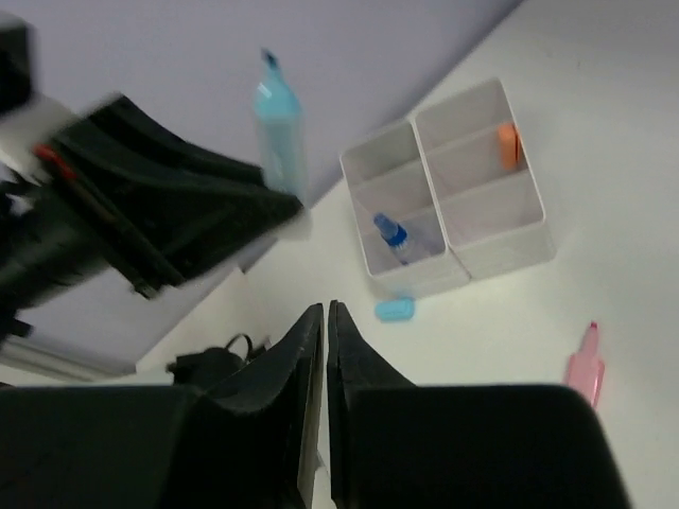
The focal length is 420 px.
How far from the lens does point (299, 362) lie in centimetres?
9.2

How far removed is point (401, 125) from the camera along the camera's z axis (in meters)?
0.464

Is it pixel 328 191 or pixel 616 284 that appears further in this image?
pixel 328 191

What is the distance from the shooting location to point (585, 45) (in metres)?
0.546

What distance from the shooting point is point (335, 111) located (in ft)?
2.149

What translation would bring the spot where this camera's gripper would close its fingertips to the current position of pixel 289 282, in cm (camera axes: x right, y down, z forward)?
(-7.5, 1.9, 49.4)

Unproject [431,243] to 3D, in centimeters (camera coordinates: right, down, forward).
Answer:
(10.1, -1.6, 47.1)

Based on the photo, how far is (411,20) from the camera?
0.624 meters

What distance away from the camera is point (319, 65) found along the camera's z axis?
0.604 meters

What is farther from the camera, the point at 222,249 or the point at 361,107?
the point at 361,107

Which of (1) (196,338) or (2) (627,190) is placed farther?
(1) (196,338)

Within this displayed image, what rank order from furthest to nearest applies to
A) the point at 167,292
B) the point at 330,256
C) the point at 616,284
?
the point at 167,292
the point at 330,256
the point at 616,284

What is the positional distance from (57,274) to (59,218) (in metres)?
0.047

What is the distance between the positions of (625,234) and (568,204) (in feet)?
0.220

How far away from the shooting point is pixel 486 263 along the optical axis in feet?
1.434

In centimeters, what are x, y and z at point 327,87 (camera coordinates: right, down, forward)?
(-2.1, -25.5, 62.7)

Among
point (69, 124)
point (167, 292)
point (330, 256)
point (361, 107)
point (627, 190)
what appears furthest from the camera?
point (167, 292)

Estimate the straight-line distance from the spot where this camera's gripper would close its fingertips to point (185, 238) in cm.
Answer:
12.2

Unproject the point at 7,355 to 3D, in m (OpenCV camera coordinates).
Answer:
(-0.493, 0.145, 0.613)

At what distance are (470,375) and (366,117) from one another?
1.459 ft

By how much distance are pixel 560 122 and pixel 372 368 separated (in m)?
0.529

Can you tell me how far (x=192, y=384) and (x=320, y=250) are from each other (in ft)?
0.924

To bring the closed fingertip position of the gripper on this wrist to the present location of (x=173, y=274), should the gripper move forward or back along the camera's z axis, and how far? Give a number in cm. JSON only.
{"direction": "forward", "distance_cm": 8.8}

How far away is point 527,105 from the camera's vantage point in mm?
550

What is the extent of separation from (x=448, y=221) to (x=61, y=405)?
1.421 ft

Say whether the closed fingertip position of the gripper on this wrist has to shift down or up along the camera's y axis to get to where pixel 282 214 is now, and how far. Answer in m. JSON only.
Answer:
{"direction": "up", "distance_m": 0.043}

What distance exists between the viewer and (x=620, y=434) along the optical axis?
0.332m
